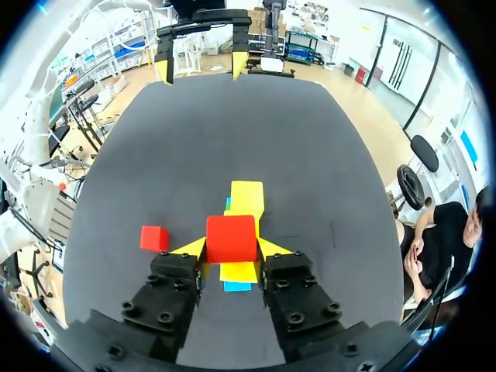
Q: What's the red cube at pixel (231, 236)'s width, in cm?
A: about 3.1 centimetres
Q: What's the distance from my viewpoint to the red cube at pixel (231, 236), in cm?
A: about 9.8 centimetres
